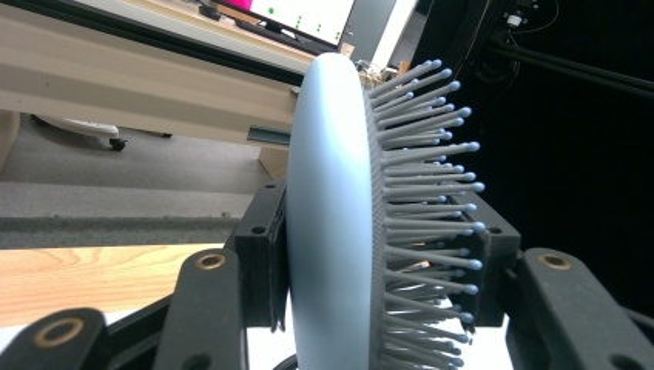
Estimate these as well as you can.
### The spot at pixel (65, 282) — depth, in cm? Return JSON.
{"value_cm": 26.5}

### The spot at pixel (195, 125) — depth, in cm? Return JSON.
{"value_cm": 126.0}

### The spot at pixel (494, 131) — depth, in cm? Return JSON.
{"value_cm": 129.2}

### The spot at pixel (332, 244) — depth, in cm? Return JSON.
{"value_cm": 7.3}

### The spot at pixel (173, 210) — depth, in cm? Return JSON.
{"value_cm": 137.5}

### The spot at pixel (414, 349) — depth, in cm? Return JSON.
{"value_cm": 8.2}

